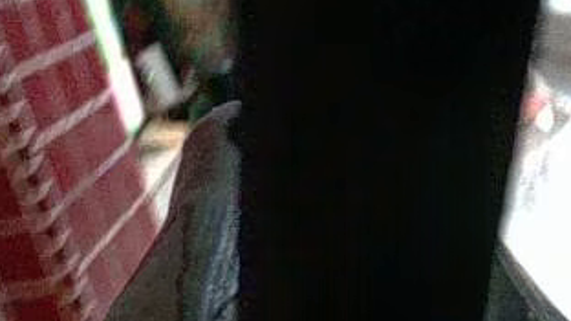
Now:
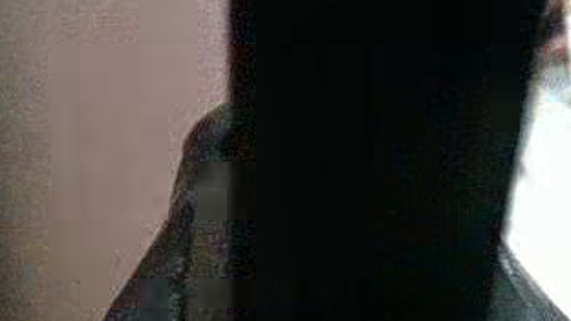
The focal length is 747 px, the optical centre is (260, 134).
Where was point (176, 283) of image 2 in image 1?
on the gripper
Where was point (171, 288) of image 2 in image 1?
on the gripper
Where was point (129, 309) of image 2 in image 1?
on the gripper
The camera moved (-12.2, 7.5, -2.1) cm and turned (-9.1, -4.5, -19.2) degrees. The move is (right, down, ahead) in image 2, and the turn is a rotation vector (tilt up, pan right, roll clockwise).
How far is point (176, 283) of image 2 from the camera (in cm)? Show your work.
Same point in image 1: it moves with the camera, so can't triangulate
Depth by eye ≈ 6.6 cm
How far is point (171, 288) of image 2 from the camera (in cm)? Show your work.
Same point in image 1: it moves with the camera, so can't triangulate
Depth by eye ≈ 6.6 cm
